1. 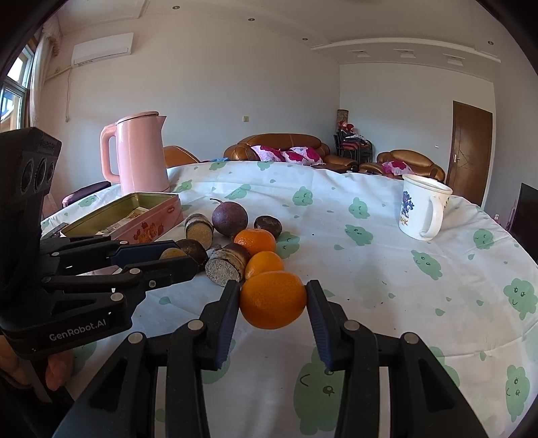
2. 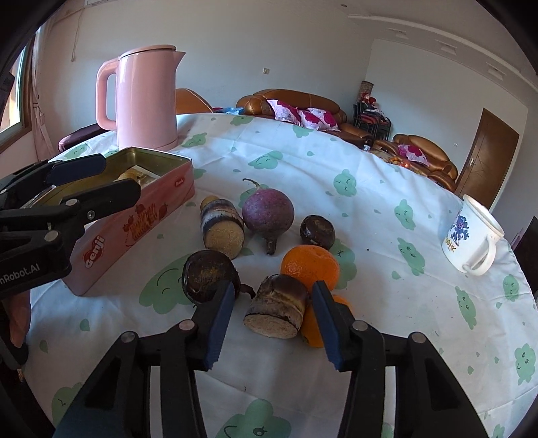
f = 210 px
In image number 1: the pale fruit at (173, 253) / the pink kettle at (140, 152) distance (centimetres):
41.9
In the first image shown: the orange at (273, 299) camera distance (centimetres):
10.5
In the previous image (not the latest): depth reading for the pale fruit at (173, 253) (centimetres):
14.1
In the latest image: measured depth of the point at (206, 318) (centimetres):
7.9
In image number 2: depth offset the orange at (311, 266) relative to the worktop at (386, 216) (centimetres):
-14.6
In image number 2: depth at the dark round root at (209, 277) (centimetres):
13.6
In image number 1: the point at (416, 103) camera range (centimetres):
266.8
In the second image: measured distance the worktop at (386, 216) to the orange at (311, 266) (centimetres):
22.1
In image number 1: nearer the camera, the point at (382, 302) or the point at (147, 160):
point at (382, 302)
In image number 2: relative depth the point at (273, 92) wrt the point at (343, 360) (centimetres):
226.1
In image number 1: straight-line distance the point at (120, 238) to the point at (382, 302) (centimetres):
31.8
